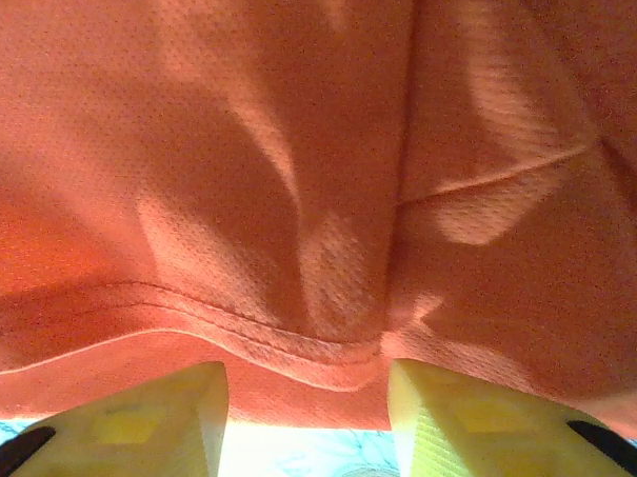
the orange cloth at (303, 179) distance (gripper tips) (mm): 47
